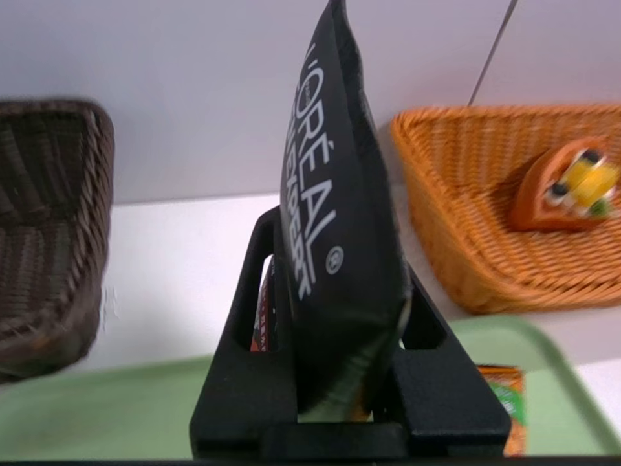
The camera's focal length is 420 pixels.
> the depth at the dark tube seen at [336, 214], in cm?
6.7 centimetres or so.
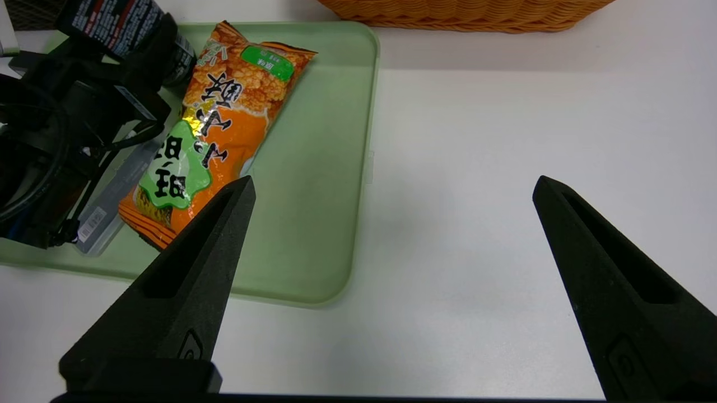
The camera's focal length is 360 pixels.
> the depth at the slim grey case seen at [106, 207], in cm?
33.9 centimetres or so.
